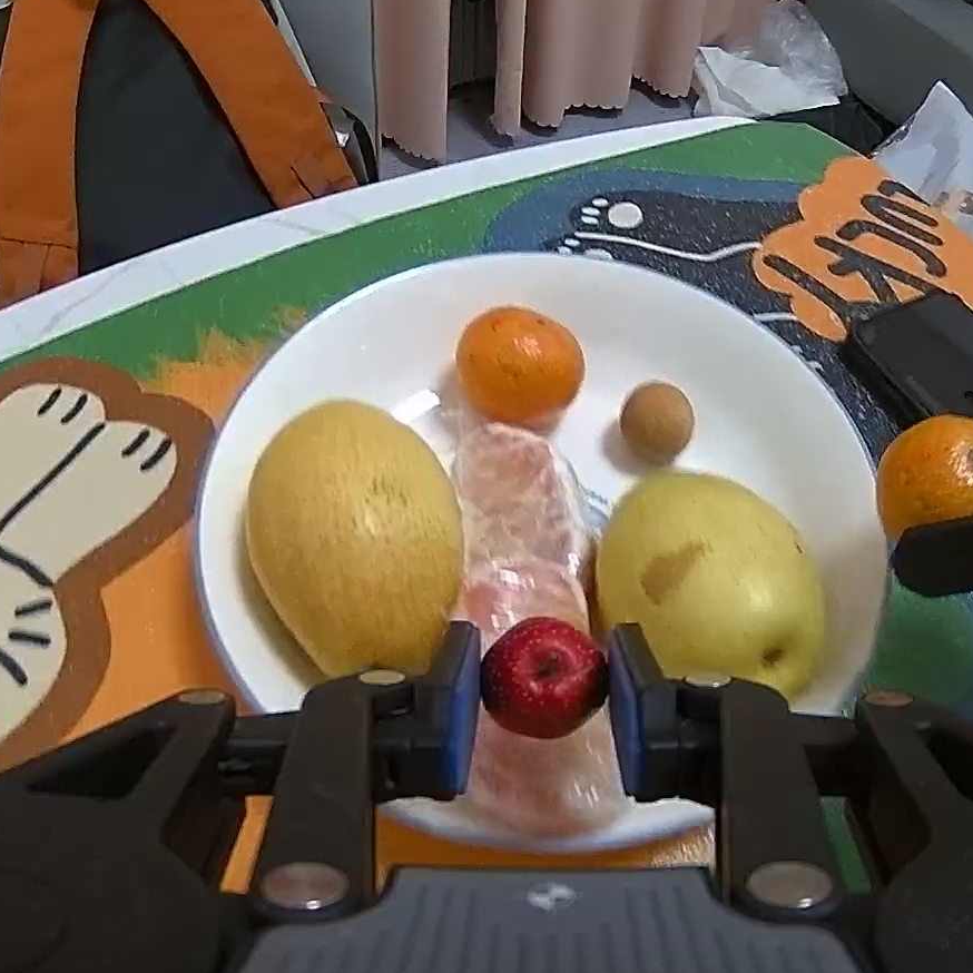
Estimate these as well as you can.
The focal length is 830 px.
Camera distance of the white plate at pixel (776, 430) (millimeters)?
From the lens, the white plate at pixel (776, 430) is about 277mm away.

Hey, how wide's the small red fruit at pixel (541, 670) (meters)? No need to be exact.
Side to side, the width of the small red fruit at pixel (541, 670) is about 0.02m.

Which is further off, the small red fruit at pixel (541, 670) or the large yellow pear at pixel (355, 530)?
Between the small red fruit at pixel (541, 670) and the large yellow pear at pixel (355, 530), the one lying at greater depth is the large yellow pear.

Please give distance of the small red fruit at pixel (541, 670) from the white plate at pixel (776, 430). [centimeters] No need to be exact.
A string stretched from the small red fruit at pixel (541, 670) to the white plate at pixel (776, 430) would measure 16cm.

